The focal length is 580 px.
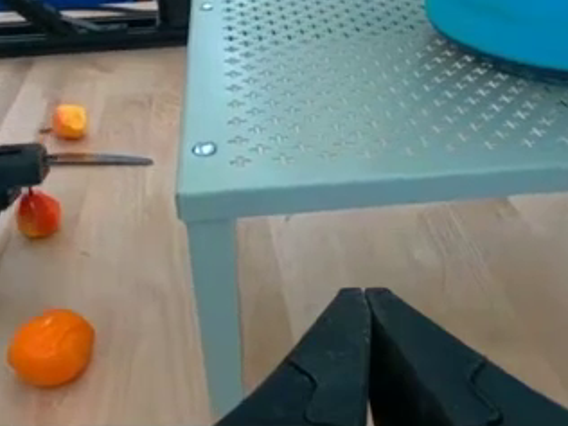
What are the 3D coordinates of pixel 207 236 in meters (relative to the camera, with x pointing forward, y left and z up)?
(0.214, 0.028, -0.009)

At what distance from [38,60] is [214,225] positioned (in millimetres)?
581

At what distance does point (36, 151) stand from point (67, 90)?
0.31m

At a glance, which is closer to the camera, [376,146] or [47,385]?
[376,146]

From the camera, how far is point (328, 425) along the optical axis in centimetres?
5.8

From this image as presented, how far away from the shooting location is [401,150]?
0.22 m

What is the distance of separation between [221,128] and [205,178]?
0.04m

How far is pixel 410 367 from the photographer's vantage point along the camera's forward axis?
72 mm

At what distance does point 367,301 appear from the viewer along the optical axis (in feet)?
0.32

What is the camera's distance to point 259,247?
411 mm

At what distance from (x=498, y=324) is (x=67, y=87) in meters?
0.51

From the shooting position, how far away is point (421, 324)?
8.6 cm

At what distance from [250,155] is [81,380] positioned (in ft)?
0.60

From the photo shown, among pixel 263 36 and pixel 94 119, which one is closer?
pixel 263 36

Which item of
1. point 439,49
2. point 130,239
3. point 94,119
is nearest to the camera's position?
point 439,49

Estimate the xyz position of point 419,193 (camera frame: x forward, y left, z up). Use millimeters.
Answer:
(209, -49, 7)

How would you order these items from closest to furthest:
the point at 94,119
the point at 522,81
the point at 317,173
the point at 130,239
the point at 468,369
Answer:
the point at 468,369, the point at 317,173, the point at 522,81, the point at 130,239, the point at 94,119

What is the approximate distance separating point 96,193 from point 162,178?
0.176ft

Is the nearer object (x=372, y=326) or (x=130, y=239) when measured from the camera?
(x=372, y=326)

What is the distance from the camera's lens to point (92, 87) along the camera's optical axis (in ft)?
2.07

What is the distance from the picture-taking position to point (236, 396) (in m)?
0.26

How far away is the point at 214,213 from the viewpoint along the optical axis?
20.5 cm

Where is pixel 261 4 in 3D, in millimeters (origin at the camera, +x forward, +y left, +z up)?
(361, 14, 129)
